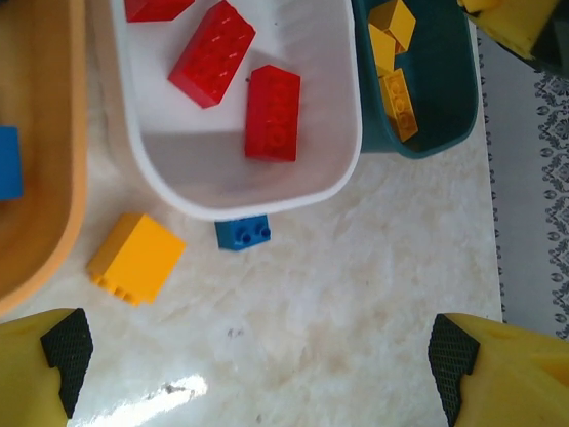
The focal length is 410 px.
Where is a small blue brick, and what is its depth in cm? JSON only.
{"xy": [241, 232], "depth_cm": 26.4}
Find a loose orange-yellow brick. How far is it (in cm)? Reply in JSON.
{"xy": [137, 258], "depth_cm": 21.2}
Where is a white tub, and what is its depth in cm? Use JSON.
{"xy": [335, 154], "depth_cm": 27.5}
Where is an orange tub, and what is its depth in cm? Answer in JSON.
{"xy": [49, 274], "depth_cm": 15.5}
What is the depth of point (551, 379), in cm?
6.2
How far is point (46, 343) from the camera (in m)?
0.077
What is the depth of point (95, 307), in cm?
22.8
